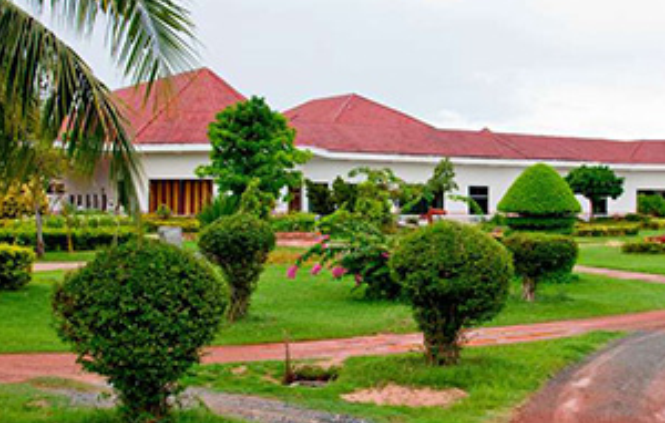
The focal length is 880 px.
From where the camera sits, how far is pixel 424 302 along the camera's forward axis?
10.3 metres

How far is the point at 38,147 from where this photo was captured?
7579 millimetres

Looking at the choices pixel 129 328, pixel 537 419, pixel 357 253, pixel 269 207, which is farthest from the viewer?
pixel 269 207

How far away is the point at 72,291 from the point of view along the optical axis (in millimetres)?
7103

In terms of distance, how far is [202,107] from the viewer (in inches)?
1375

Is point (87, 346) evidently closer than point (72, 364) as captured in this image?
Yes

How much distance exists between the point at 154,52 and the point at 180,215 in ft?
85.1

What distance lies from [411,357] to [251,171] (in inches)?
652

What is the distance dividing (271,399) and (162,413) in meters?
2.18

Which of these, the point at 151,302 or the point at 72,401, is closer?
the point at 151,302

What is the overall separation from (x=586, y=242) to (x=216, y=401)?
2723 centimetres

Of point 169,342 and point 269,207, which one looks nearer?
point 169,342

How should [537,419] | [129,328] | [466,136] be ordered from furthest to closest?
[466,136] → [537,419] → [129,328]

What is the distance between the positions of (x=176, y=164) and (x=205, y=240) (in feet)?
63.7

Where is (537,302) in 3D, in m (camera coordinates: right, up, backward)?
(3.89, -1.72, -16.63)

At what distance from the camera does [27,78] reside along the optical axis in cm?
674

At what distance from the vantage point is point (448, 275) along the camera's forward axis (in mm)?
9941

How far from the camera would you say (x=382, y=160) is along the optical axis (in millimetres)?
36135

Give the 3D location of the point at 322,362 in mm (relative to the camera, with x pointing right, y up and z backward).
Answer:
(-108, -1862, -11154)

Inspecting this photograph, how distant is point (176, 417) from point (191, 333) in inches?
33.3

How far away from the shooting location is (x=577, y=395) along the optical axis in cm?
958

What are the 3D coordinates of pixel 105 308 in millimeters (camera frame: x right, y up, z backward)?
(-1698, -725, -6855)

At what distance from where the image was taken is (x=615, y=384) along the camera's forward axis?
33.2 feet
